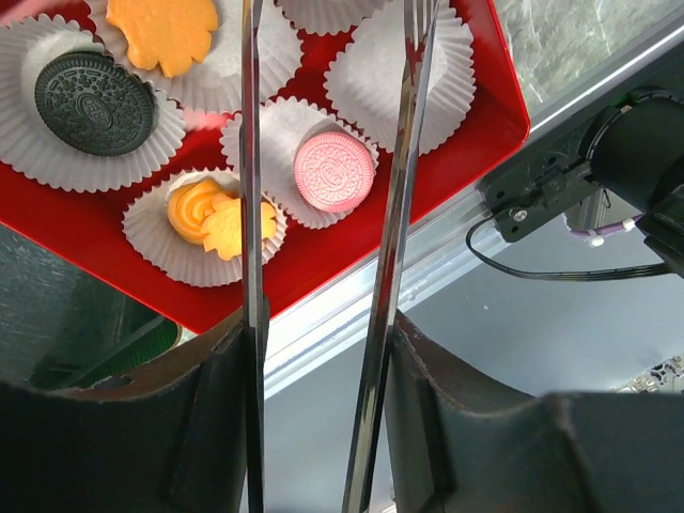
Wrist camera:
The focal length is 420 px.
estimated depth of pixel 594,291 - 16 in.
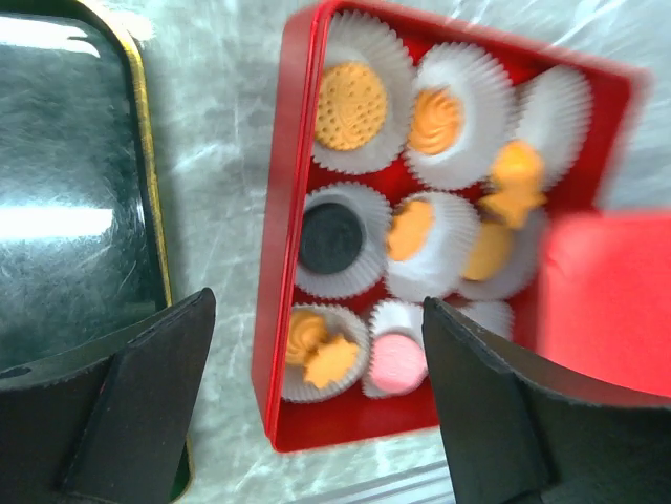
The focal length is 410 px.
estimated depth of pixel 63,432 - 3 in.
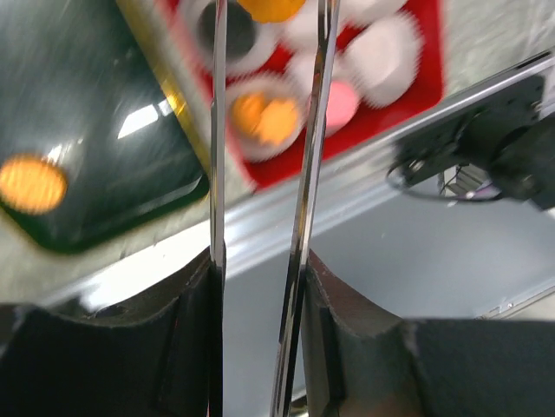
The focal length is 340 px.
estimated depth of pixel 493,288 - 26 in.
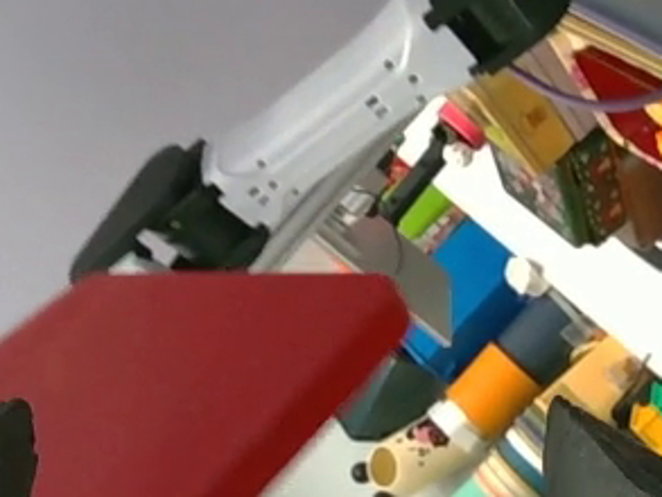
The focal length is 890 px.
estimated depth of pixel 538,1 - 21 in.
